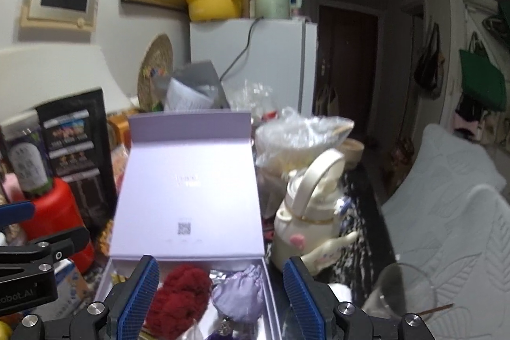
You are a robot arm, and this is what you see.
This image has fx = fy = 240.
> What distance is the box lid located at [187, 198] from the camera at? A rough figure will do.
37 centimetres
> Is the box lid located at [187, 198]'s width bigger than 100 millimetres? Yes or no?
Yes
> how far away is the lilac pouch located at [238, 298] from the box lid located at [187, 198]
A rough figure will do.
18 centimetres
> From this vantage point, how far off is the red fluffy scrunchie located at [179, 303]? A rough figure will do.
26 centimetres
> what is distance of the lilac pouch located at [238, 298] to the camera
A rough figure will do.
26 centimetres
